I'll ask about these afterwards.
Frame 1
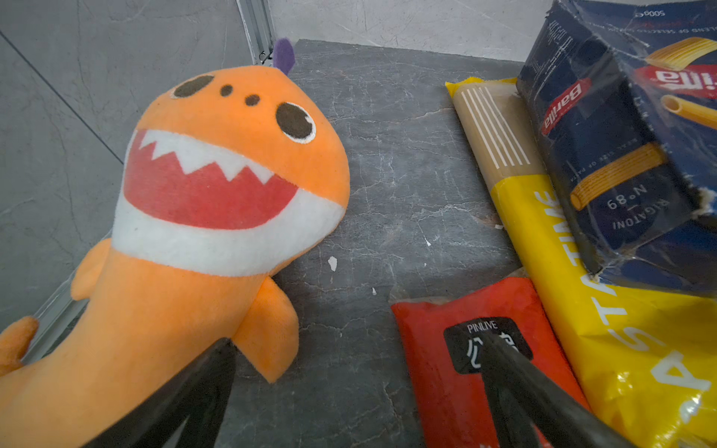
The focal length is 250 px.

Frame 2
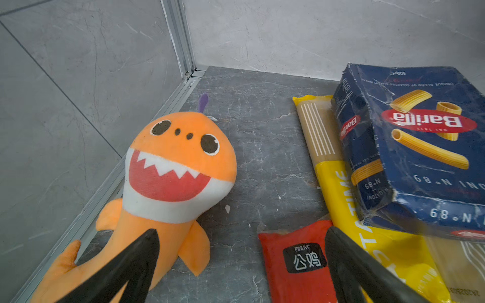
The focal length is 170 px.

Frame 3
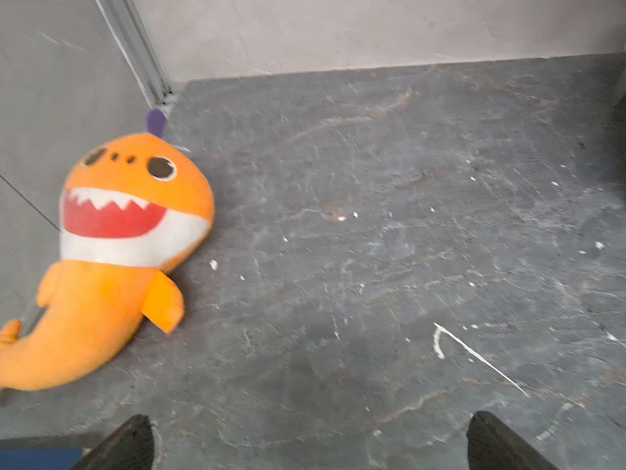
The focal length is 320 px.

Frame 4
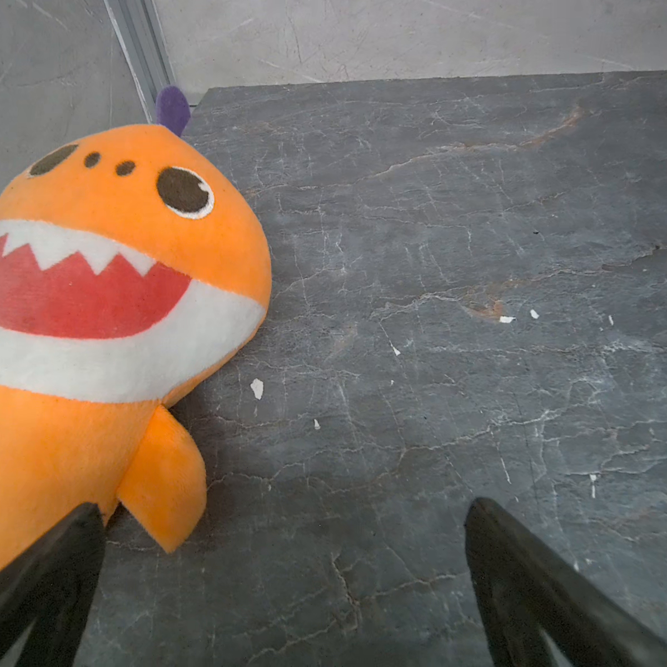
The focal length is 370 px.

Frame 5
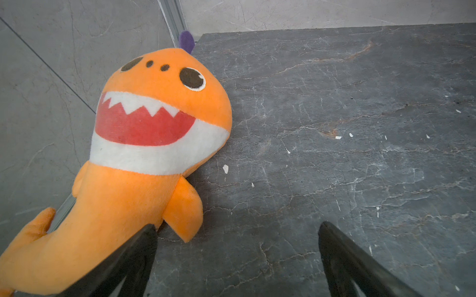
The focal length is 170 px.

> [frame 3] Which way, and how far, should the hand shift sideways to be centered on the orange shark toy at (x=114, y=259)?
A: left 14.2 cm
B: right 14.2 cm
A: left 14.2 cm
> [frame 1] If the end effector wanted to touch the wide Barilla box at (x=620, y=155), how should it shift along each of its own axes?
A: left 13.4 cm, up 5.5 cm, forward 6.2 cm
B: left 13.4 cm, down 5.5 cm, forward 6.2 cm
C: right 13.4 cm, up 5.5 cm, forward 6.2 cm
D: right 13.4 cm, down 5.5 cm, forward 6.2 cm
C: right 13.4 cm, up 5.5 cm, forward 6.2 cm
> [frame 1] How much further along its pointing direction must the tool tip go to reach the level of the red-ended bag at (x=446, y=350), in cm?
2.0 cm.
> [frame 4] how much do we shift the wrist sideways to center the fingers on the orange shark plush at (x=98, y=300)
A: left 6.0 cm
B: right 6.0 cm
A: left 6.0 cm
